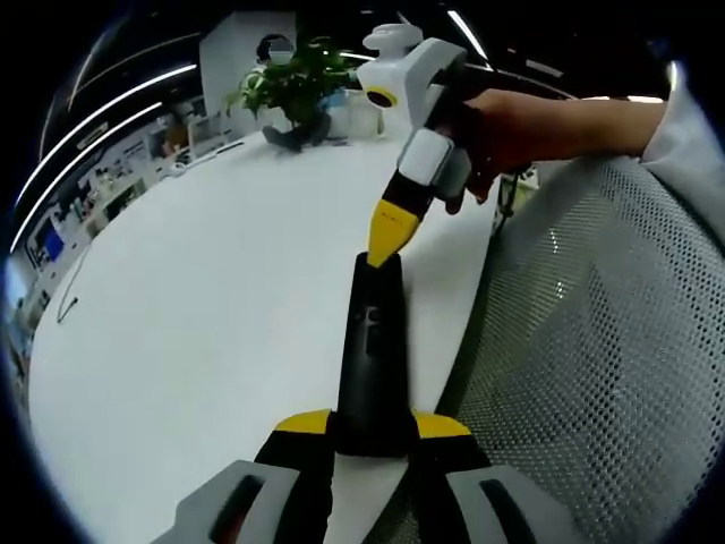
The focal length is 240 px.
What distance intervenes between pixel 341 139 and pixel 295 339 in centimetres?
56.6

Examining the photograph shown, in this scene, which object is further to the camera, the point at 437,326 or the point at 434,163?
the point at 437,326

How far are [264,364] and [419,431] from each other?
11.1 centimetres

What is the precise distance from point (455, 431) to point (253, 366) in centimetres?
13.2

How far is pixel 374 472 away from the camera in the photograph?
9.9cm

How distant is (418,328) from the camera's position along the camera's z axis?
0.161 meters

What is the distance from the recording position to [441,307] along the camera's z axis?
0.563ft

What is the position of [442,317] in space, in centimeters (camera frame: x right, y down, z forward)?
(4.8, 2.0, 16.5)

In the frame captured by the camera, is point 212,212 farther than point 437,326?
Yes

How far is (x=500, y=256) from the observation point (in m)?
0.200

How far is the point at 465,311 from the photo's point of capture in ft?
0.550

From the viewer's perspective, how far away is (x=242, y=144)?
0.685 metres

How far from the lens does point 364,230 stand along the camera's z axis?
24.2 centimetres

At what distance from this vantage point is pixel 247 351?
0.495ft

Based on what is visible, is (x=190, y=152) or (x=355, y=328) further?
(x=190, y=152)

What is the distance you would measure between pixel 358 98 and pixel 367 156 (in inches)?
7.89

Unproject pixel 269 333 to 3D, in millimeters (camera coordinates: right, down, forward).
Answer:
(-77, 32, 161)
